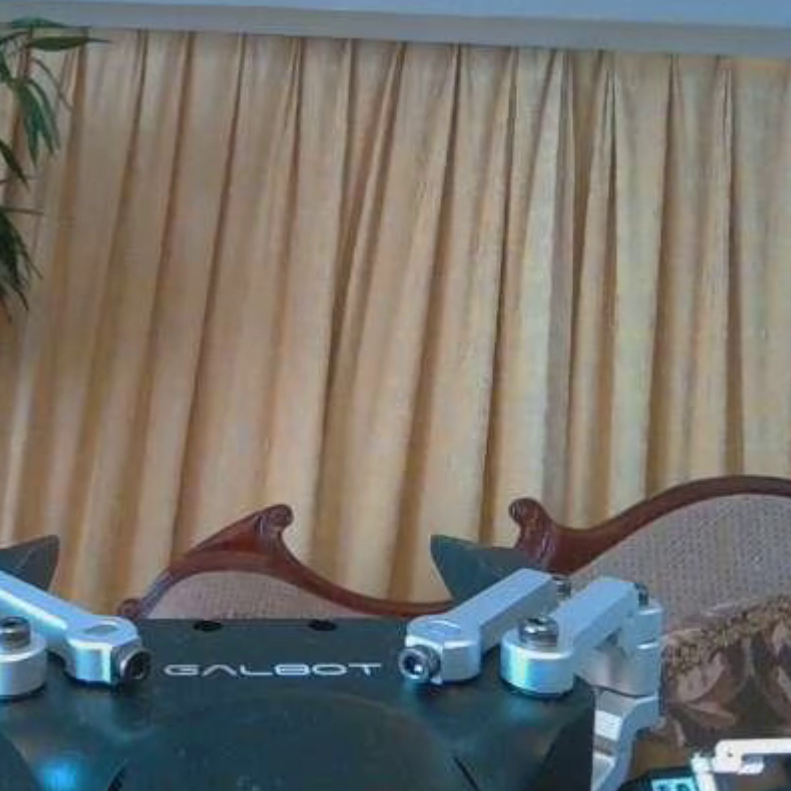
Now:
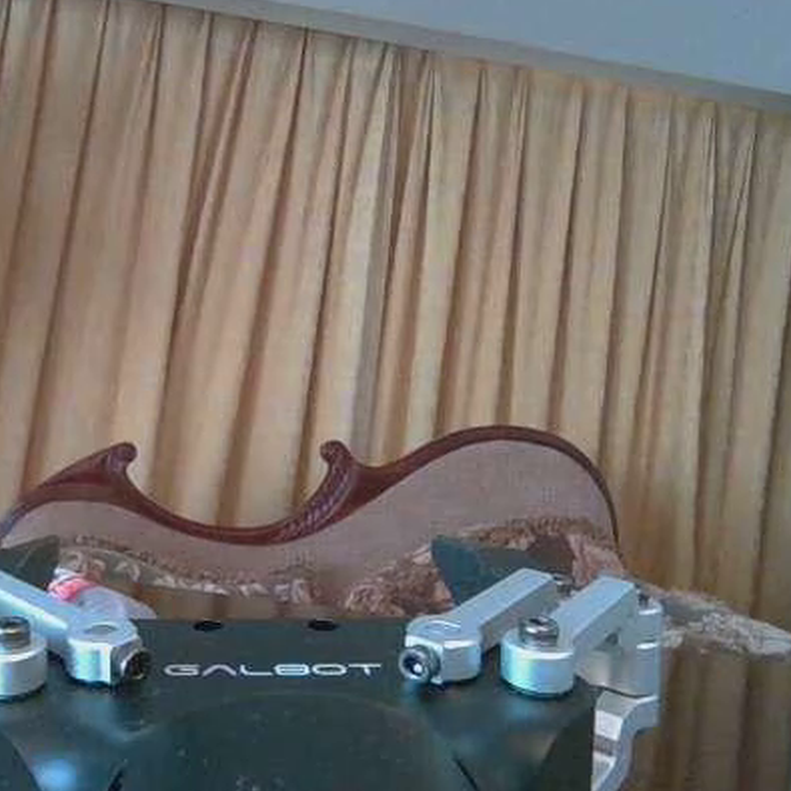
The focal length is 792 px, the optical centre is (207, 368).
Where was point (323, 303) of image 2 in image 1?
[499, 342]
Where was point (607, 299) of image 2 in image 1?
out of view
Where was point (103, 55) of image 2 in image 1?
[241, 96]
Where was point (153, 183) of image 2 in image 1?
[299, 223]
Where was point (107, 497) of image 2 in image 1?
[261, 567]
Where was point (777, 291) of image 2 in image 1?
out of view
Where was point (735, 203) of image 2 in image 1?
out of view
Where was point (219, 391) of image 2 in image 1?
[383, 446]
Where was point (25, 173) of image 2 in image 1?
[165, 223]
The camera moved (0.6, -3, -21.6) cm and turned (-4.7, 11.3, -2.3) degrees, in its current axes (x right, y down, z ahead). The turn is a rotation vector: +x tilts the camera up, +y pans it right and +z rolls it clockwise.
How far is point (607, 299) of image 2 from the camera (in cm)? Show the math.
Same point in image 1: out of view, so can't triangulate
Estimated depth ≈ 276.3 cm
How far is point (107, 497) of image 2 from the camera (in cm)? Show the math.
Same point in image 1: (261, 567)
Lens distortion: small
With the camera's turn undone = (261, 567) rotated by (4.7, -11.3, 2.3) degrees = (98, 499)
Parallax in x = 98 - 107 = -9 px, too small to triangulate
Estimated depth ≈ 203.4 cm
